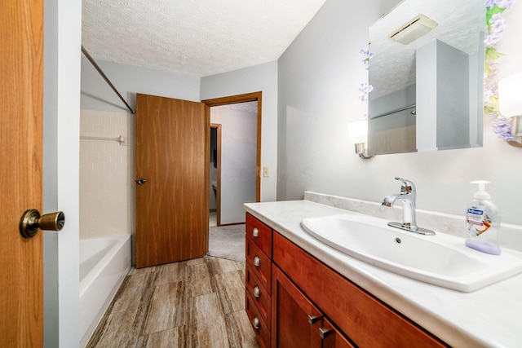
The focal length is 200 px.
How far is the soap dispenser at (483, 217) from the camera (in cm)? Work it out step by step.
Edges: (483, 180), (483, 252)
True size ~ 20.3 cm
Apparent size = 252 - 180 = 72 px
Distance = focal length * true size / apparent size = 200 * 20.3 / 72 = 56.4 cm
